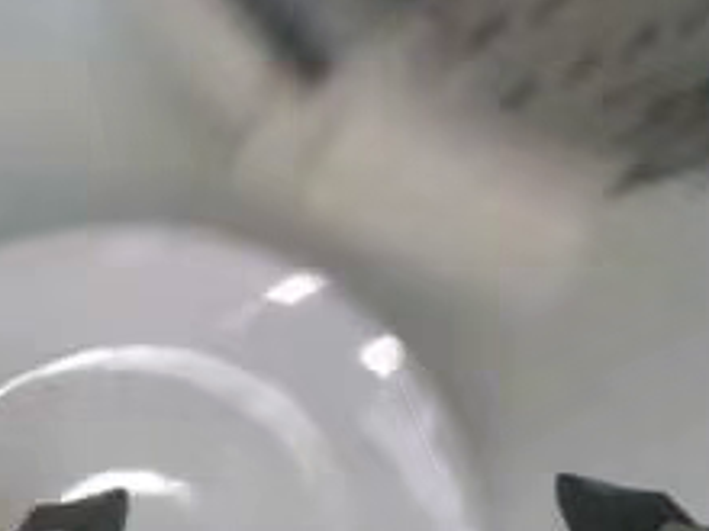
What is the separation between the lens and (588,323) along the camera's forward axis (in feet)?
1.703

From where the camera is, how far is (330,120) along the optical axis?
0.892 ft

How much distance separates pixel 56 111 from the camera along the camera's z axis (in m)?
0.433

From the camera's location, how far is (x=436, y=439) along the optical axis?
46.4 cm

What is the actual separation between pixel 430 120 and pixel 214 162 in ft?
0.652

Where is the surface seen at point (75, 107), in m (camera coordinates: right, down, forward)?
(-0.116, -0.065, 0.435)

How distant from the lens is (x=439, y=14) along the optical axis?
0.333 m

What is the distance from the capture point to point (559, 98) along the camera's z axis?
348 mm

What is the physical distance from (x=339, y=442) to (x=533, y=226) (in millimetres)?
205

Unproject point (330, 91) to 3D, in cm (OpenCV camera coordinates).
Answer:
(-0.7, -4.5, 27.6)

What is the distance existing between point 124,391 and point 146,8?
6.31 inches

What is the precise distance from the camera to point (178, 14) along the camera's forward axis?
15.99 inches

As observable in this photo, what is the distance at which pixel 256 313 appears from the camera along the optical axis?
1.460ft

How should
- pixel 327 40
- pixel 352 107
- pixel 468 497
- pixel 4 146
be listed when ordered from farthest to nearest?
pixel 468 497, pixel 4 146, pixel 327 40, pixel 352 107

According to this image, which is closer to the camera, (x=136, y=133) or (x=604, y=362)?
(x=136, y=133)

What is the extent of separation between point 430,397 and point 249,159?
174 millimetres

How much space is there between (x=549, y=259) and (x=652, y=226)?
0.255m

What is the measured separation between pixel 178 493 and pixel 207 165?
5.52 inches

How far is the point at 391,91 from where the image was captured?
0.271 m

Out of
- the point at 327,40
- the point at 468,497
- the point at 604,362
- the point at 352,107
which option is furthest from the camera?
the point at 604,362

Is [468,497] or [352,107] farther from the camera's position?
[468,497]

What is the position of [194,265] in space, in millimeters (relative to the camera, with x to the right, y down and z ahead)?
(-66, 0, 432)
